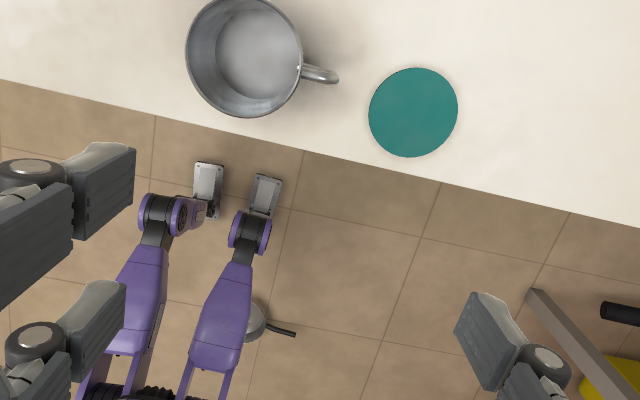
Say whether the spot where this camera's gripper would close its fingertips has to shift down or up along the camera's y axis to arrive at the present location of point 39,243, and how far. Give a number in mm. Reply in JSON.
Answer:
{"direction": "up", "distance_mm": 20}

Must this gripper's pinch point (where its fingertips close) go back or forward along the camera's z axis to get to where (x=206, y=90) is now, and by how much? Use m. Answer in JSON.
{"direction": "forward", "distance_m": 0.208}

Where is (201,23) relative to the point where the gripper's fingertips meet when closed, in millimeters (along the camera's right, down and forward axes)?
(-95, -181, 189)

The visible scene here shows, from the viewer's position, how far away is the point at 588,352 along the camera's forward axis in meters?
1.244

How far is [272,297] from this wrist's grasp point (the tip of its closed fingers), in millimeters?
1482

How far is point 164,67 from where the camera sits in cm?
42.8

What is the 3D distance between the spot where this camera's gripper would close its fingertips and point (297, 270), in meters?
1.405

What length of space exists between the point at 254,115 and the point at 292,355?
60.05 inches

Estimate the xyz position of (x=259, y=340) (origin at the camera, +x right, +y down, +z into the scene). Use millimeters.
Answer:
(-252, 586, 1657)

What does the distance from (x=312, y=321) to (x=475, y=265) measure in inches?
26.88

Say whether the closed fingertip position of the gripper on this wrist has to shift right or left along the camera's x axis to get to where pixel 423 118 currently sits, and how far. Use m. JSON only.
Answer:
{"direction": "right", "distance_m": 0.123}

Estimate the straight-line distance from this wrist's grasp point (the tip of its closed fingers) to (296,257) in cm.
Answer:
137.6

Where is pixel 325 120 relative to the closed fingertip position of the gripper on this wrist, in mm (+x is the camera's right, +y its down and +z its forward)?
(13, -120, 300)

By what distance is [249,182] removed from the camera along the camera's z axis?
139.7cm

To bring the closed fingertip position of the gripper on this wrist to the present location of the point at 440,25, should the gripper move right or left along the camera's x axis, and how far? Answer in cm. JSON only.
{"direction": "right", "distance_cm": 13.3}

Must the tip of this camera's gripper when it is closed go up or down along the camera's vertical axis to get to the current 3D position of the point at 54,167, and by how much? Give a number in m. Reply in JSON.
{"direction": "up", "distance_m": 0.038}

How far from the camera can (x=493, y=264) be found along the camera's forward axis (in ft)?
5.030

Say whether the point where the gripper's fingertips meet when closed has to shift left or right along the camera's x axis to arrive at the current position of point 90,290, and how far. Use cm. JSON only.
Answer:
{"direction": "left", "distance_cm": 7.5}

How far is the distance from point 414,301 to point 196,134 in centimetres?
104.4

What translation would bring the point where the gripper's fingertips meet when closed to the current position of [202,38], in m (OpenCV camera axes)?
(-0.101, -0.178, 0.213)
